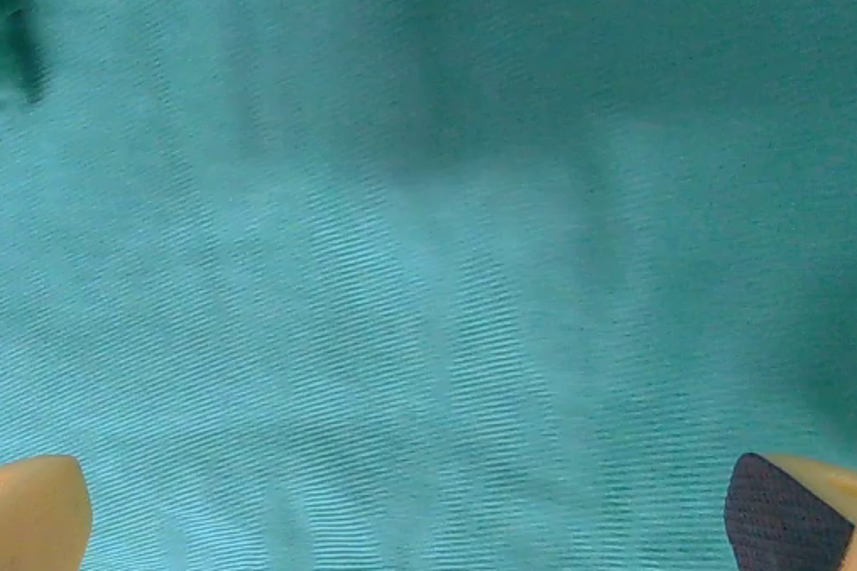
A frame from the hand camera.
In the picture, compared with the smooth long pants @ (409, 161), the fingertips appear lower.
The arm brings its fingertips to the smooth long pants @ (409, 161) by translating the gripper 0 mm left, 23 mm up and 72 mm forward.
